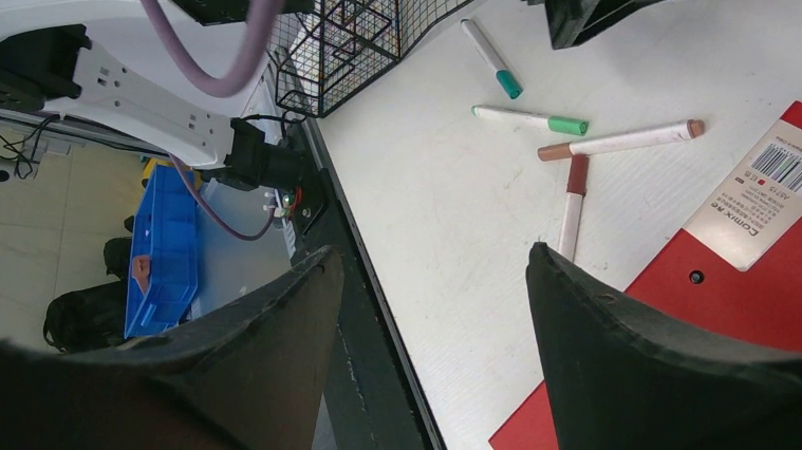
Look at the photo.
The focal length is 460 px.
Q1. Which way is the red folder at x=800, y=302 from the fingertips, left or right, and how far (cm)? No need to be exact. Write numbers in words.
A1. right by nineteen centimetres

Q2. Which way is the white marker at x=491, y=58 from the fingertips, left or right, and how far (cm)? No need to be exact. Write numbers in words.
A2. right by five centimetres

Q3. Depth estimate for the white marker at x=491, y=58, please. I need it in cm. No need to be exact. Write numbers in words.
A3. forty-four centimetres

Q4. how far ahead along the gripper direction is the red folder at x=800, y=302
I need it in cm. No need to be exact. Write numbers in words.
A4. three centimetres

